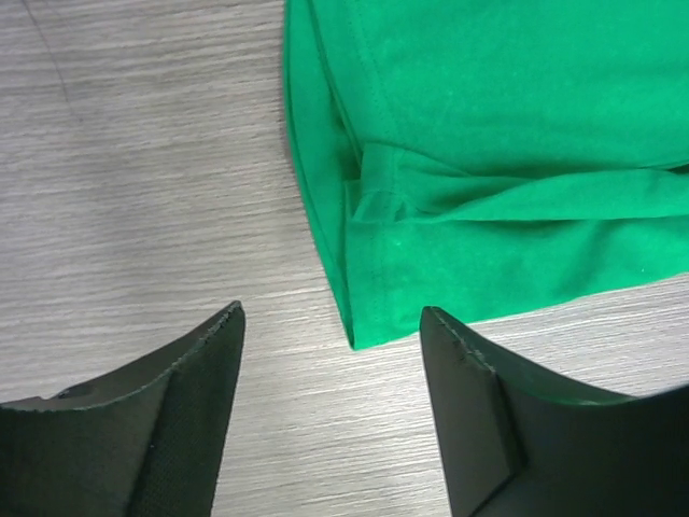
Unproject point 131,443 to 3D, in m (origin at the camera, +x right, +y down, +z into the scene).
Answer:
(-0.034, 0.029, 0.066)

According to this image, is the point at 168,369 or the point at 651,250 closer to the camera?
the point at 168,369

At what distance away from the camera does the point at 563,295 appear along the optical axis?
21.2 cm

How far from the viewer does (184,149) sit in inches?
8.13

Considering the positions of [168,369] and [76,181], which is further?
[76,181]

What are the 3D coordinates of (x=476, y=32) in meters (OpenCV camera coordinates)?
(0.060, -0.105, 0.193)

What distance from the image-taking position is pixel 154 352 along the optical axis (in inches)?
3.87

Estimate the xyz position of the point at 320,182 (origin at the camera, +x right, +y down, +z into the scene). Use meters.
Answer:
(-0.013, -0.039, 0.211)

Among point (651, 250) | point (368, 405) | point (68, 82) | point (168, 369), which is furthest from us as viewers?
point (368, 405)

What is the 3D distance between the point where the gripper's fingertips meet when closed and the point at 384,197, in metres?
0.057

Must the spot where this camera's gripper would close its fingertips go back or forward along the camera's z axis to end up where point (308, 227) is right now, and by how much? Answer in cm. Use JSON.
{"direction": "forward", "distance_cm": 7.3}

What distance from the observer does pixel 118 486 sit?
0.211 feet

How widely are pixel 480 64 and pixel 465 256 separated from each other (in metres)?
0.092

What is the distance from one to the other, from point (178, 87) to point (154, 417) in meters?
0.171

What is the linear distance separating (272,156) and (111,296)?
117 mm

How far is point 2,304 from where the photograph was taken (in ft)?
0.739

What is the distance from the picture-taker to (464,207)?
0.643 feet

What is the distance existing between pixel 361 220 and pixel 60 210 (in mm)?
154

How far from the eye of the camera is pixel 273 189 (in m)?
0.215

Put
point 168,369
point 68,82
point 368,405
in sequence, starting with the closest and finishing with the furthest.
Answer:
1. point 168,369
2. point 68,82
3. point 368,405

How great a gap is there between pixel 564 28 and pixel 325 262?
160 mm

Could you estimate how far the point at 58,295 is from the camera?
0.226m

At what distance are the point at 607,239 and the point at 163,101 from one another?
0.757 feet

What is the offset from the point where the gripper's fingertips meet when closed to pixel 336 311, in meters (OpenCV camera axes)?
(-0.002, 0.010, 0.089)

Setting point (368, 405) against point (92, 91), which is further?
point (368, 405)

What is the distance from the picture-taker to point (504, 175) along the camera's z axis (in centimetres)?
21.3

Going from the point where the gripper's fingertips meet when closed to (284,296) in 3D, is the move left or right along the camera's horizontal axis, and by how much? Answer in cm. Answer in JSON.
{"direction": "left", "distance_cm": 3.0}
